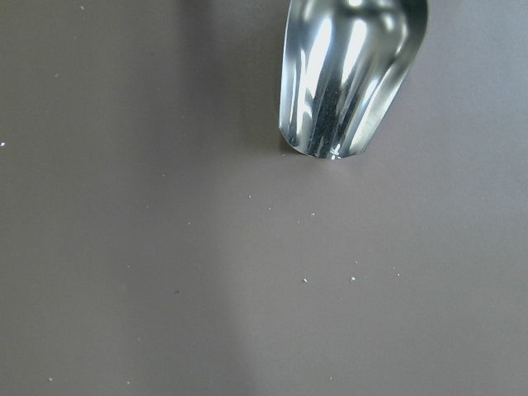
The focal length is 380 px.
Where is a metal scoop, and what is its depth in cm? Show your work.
Position in the image: (351, 49)
Edge pixels: (282, 73), (402, 81)
Size in pixels = √((402 − 282)² + (81 − 73)²) = 120 px
Actual size ≈ 8.7 cm
Depth = focal length × actual size / size in pixels = 380 × 8.7 / 120 = 27.5 cm
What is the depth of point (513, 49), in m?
0.31
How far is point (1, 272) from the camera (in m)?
0.31
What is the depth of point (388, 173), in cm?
31.3
